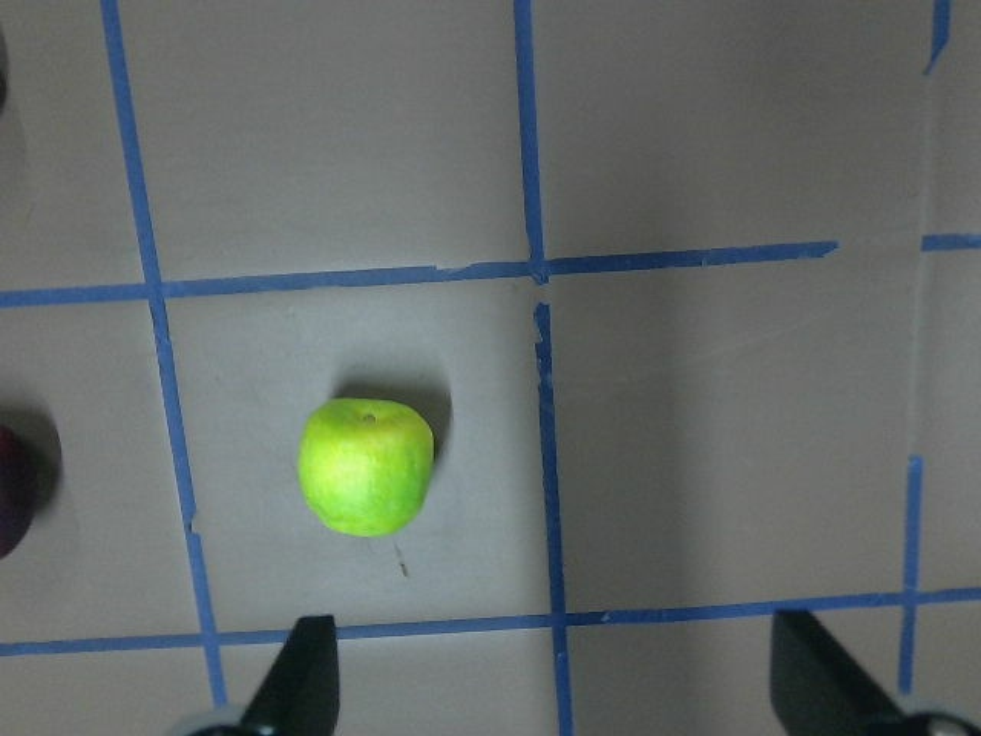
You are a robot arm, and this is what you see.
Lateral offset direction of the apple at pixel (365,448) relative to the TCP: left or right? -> left
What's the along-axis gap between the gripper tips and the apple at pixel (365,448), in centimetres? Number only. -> 22.7
